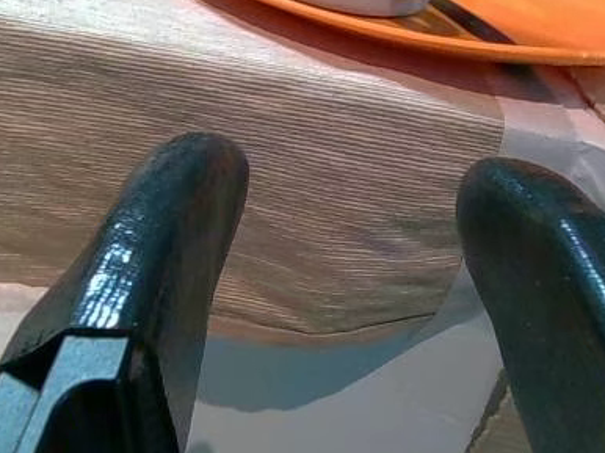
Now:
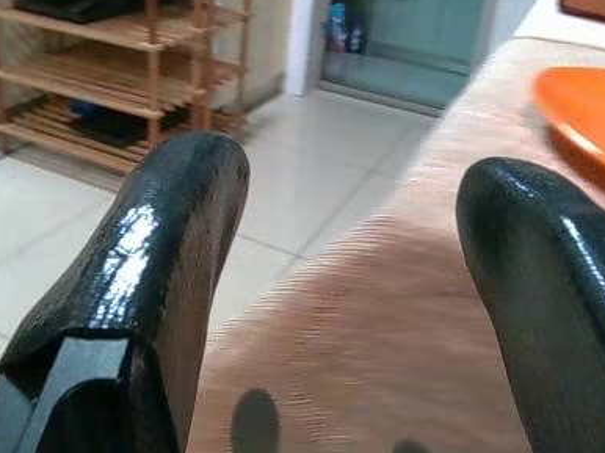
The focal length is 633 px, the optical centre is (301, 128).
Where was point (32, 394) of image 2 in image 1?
on the gripper
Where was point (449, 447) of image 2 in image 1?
[29, 228]
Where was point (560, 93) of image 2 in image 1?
out of view
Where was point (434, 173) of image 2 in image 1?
out of view
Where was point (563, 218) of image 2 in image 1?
on the gripper
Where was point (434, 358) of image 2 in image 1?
out of view
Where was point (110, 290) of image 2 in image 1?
on the gripper
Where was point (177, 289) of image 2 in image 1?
on the gripper
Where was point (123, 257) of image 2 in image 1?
on the gripper
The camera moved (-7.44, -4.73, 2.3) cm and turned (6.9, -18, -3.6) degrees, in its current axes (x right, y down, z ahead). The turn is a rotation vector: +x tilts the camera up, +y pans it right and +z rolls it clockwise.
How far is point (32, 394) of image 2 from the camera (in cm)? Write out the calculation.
In image 1: it moves with the camera, so can't triangulate
Depth ≈ 6.2 cm
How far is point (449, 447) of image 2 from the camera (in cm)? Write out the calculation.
In image 1: (29, 228)
Lens distortion: small
With the camera's turn undone = (29, 228) rotated by (-6.9, 18, 3.6) degrees = (232, 287)
Shift in x = 232 - 449 = -217 px
Pixels from centre = 232 - 301 = -69 px
Depth = (focal length × move right - pixels from centre × move ahead) / shift = (633 × (-7.44) - (-69) × 2.3) / (-217) = (-4709.52 - (-158.7)) / (-217) = -4550.82 / (-217) = 21.0 cm
